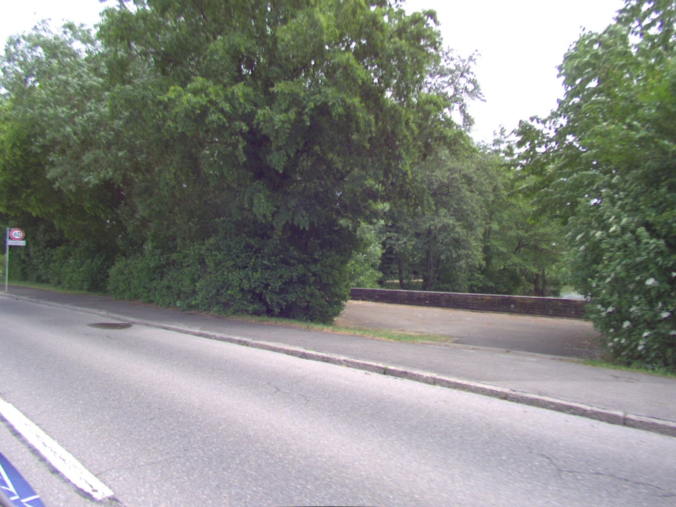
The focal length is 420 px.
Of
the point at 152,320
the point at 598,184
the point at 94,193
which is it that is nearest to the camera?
the point at 598,184

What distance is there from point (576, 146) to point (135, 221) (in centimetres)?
1377

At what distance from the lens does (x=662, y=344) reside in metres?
6.71

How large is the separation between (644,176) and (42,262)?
100 feet

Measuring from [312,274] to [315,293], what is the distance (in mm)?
631

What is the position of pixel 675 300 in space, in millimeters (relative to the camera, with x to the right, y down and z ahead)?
(5211, 704, 6609)

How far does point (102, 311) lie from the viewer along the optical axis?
12.8m

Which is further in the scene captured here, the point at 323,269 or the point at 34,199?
the point at 34,199

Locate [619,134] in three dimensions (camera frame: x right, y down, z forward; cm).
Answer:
(438, -180, 665)

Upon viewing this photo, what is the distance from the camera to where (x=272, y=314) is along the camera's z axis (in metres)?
13.2

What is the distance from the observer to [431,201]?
474 inches

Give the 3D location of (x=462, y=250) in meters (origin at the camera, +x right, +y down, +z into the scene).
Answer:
(9.01, -0.23, 30.84)

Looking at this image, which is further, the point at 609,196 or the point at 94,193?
the point at 94,193

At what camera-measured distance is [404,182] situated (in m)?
10.6

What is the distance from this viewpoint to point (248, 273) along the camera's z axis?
1150 centimetres

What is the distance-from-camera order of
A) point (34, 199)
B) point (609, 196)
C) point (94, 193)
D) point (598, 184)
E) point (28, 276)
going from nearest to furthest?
point (609, 196) < point (598, 184) < point (94, 193) < point (34, 199) < point (28, 276)

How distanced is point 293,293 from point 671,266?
28.4 feet

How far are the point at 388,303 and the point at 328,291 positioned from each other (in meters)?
7.53

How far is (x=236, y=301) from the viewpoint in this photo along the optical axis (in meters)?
11.9

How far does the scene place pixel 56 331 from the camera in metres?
9.32

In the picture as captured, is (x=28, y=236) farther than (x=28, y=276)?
No

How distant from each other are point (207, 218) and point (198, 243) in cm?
225

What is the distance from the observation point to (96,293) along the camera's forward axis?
21653 mm
